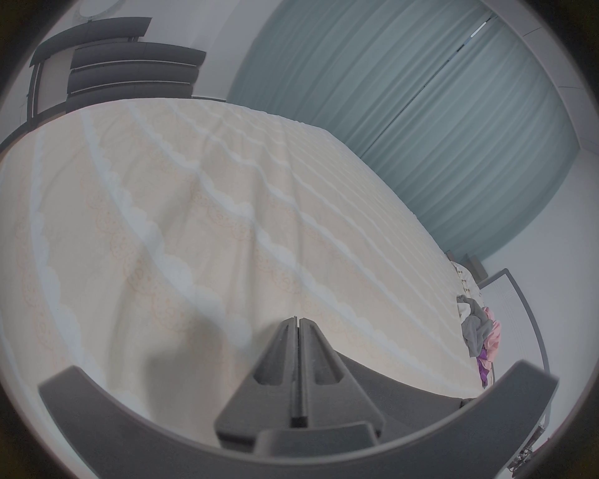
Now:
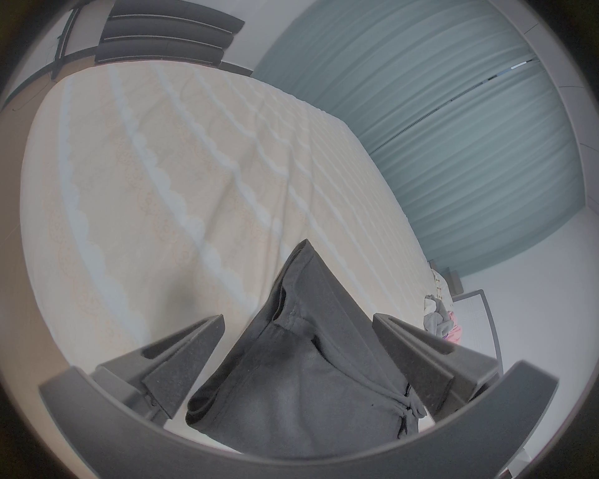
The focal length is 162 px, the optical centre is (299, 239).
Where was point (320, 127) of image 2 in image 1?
[300, 137]
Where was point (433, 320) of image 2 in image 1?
[471, 327]
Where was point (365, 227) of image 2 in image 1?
[381, 250]
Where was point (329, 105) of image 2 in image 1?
[308, 117]
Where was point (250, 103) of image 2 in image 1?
[201, 126]
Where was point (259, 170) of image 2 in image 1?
[202, 221]
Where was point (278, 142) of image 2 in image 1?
[239, 166]
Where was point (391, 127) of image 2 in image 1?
[375, 124]
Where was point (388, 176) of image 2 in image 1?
[384, 175]
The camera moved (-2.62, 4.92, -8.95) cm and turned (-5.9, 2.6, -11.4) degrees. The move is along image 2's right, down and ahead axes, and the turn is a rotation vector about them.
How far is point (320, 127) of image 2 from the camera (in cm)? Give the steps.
In image 1: (300, 137)
Lens distortion: too large to triangulate
Depth by eye ~ 51.3 cm
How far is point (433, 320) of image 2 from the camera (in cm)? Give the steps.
In image 1: (471, 327)
Lens distortion: too large to triangulate
Depth by eye ~ 49.5 cm
